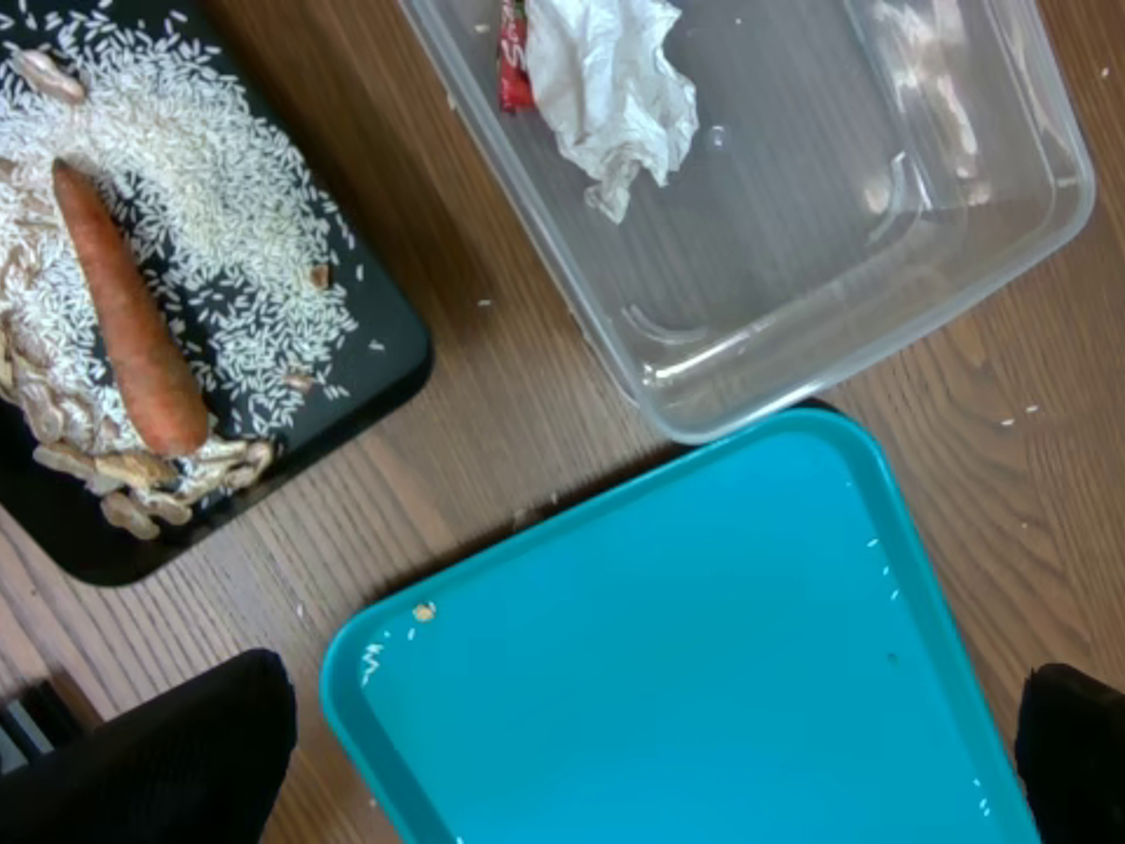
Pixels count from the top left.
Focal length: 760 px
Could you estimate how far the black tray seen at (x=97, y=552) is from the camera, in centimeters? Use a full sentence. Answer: The z-distance from the camera to the black tray seen at (x=97, y=552) is 33.6 cm.
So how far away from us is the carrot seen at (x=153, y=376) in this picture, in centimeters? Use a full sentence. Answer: From the lens, the carrot seen at (x=153, y=376) is about 31.1 cm away.
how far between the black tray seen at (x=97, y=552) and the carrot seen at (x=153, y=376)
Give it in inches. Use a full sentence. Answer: The Euclidean distance from the black tray seen at (x=97, y=552) to the carrot seen at (x=153, y=376) measures 3.6 in.
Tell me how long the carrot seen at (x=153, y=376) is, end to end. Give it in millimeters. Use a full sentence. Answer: The maximum extent of the carrot seen at (x=153, y=376) is roughly 122 mm.
